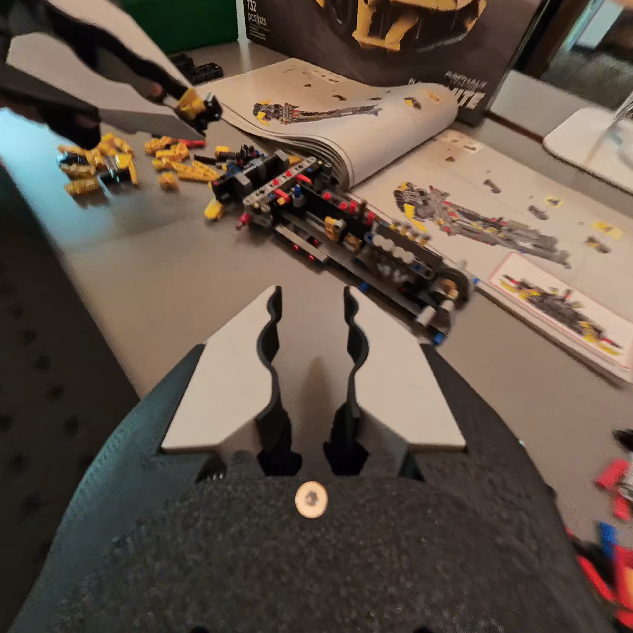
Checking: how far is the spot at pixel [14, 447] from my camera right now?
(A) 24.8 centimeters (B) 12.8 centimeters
(B)
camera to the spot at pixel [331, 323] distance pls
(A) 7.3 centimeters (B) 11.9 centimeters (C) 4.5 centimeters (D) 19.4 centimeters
(D)
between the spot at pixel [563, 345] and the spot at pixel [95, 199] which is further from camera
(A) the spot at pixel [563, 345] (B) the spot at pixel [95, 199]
(B)
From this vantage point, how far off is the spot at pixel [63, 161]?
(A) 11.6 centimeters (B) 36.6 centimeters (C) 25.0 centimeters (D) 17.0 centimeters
(C)
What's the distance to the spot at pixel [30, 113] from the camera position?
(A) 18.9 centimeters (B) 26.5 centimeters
(A)
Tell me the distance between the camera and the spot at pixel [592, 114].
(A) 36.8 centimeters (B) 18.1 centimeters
(A)
